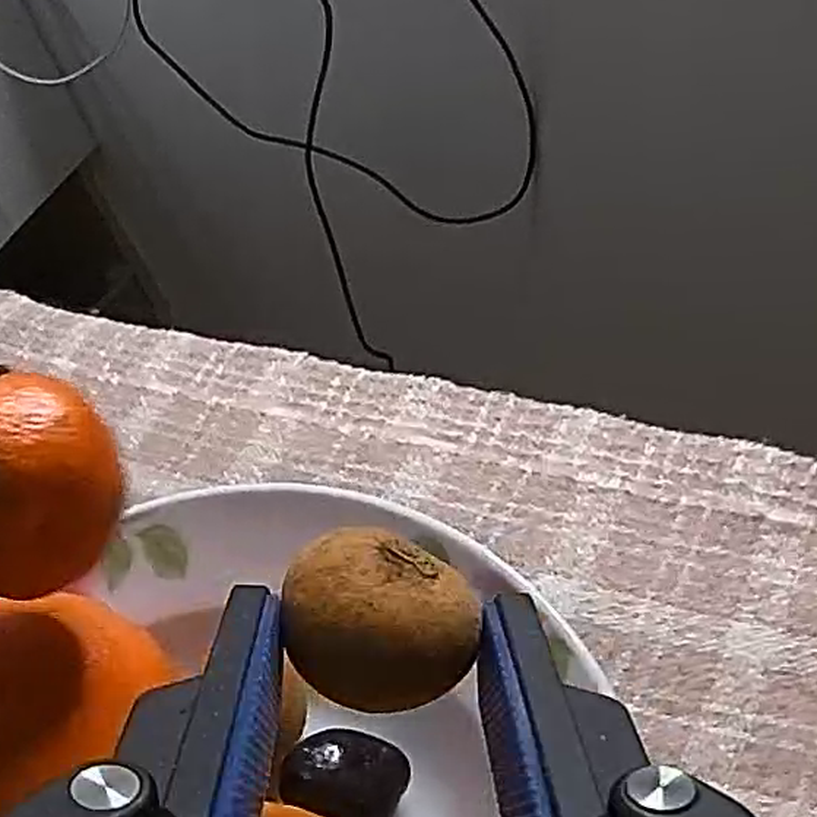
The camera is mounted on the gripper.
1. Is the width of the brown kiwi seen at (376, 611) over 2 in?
nope
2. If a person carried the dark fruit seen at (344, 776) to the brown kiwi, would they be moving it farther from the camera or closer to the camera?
closer
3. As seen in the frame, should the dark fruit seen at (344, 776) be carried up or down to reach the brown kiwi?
up
